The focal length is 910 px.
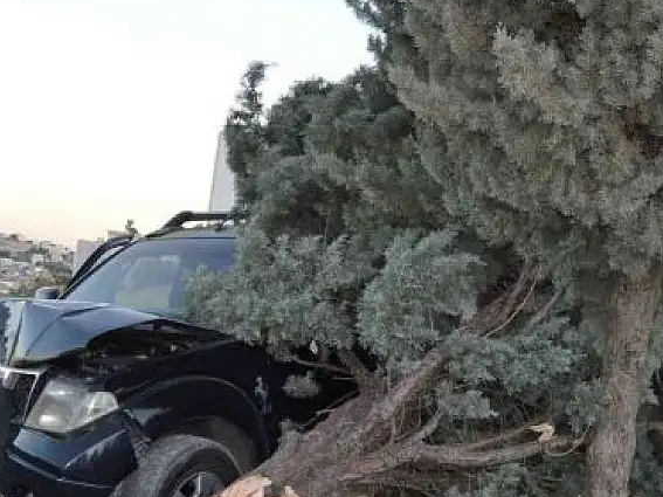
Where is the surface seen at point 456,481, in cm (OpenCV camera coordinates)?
(69, 129, 504)

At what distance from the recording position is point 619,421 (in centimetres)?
476

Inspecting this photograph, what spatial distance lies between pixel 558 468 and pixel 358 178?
200cm

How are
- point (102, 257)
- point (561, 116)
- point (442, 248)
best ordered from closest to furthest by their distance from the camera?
point (561, 116) → point (442, 248) → point (102, 257)

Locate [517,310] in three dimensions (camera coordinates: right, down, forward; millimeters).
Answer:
(999, 336, 4975)

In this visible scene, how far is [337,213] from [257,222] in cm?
49

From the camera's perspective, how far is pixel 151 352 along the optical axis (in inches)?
178

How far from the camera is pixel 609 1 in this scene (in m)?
3.96

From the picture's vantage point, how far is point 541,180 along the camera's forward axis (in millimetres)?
4212

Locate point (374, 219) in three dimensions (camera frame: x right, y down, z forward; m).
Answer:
(0.25, -0.17, 5.30)

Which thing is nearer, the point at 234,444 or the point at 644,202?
the point at 644,202

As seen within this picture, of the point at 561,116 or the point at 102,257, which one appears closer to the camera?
the point at 561,116

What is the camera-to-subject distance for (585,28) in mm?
4060

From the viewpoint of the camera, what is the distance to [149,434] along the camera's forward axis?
14.2 feet

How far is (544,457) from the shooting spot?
202 inches

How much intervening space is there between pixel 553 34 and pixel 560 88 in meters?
0.47

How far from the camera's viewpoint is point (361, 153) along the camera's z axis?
212 inches

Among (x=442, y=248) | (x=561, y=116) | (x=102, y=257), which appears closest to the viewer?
(x=561, y=116)

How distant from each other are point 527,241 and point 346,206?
1214 mm

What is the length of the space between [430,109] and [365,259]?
1054 millimetres

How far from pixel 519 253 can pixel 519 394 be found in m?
0.84

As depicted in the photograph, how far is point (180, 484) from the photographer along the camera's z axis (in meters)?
4.34

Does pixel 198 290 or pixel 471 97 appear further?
pixel 198 290
